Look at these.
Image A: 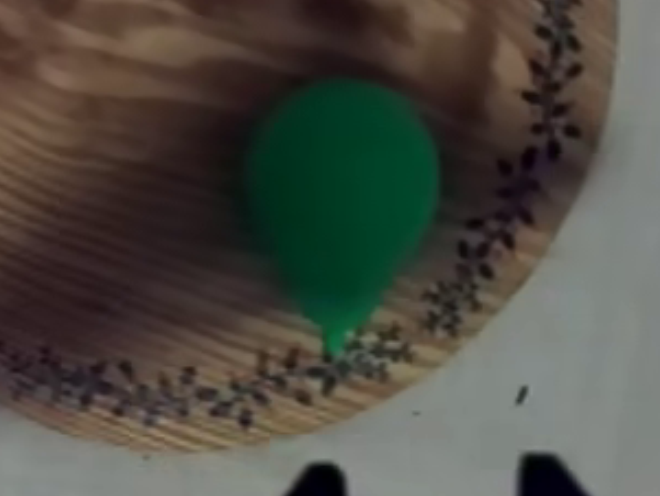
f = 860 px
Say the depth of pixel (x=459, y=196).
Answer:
~298 mm.
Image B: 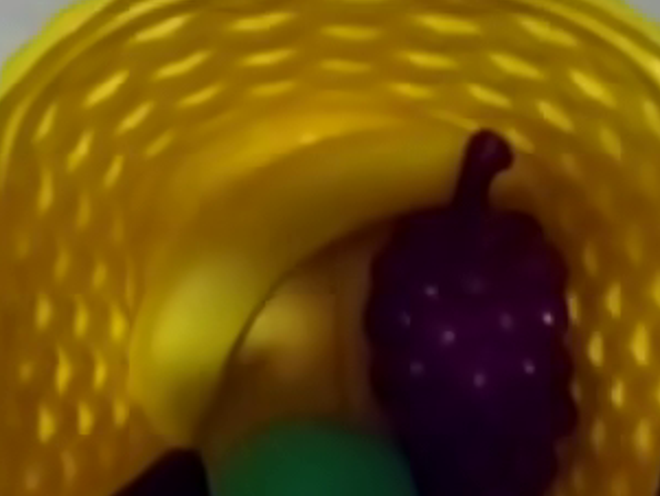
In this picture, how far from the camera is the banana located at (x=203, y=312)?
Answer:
~245 mm.
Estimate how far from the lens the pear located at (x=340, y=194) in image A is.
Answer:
~248 mm.
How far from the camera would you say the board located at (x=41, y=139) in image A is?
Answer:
~279 mm.
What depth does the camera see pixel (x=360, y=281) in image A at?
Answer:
~263 mm.
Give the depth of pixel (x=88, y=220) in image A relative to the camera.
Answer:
~287 mm.
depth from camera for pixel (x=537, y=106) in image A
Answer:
~292 mm.
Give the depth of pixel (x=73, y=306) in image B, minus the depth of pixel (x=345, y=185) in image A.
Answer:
-40 mm.
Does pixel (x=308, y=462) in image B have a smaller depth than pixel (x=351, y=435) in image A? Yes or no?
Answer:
Yes.
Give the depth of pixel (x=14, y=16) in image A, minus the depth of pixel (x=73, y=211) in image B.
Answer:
63 mm.
